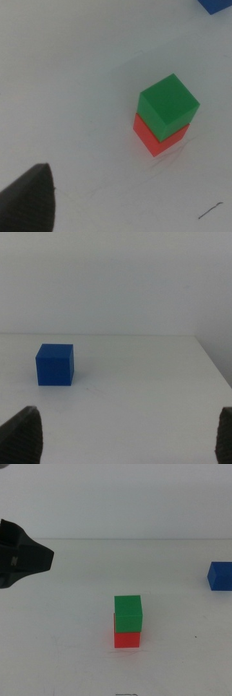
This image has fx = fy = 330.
Work out how far left or right the small dark scratch at (x=210, y=210) is from the claw. In cm, please. A rough figure will do. Answer in JSON. Use signs: + is right.
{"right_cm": 8}
How much up or down, in gripper terms, separates the jaws' aim from the small dark scratch at (x=210, y=210)? In cm, please. A rough figure will do. Answer in JSON. Use signs: + is down.
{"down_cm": 20}
How far is the small dark scratch at (x=210, y=210) beyond where the jaws currently end, along the gripper axis? In cm, please. A rough figure will do. Answer in JSON.
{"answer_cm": 23}
